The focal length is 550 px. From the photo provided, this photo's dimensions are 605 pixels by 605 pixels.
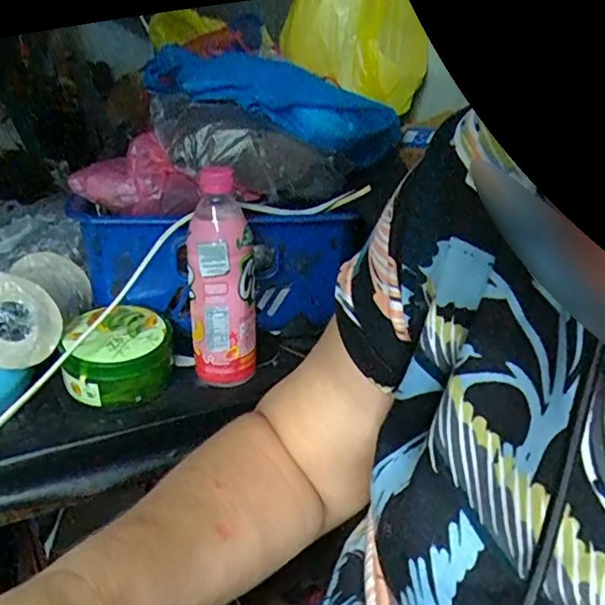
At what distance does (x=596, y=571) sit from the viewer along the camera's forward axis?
175 millimetres

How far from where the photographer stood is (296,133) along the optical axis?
0.563 metres

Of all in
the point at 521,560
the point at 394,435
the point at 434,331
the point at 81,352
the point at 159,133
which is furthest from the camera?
the point at 159,133

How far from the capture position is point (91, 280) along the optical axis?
578mm

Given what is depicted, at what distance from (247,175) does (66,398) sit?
279mm

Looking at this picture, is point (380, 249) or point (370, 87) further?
point (370, 87)

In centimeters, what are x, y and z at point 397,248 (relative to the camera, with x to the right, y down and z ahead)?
(4.4, -2.5, 25.2)

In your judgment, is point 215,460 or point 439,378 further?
point 215,460

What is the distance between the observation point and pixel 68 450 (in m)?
0.475

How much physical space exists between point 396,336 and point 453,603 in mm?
110

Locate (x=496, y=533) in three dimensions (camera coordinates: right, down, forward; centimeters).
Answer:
(7.1, 8.5, 20.0)

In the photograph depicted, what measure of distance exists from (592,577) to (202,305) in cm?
39.2

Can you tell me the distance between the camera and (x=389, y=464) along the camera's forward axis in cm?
26.3

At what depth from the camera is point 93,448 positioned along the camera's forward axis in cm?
48.1

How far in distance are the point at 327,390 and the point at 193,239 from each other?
23.9 cm

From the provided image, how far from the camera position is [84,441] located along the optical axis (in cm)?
48.3

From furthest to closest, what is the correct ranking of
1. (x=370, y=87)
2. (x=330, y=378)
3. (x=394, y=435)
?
(x=370, y=87), (x=330, y=378), (x=394, y=435)

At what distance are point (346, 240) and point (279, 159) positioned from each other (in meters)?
0.114

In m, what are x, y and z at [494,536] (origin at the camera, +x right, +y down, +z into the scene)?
(0.070, 0.086, 0.200)

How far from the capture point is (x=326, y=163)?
58.5cm

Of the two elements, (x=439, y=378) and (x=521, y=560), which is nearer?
(x=521, y=560)

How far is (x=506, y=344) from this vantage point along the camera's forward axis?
209 mm

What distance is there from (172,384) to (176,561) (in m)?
0.322
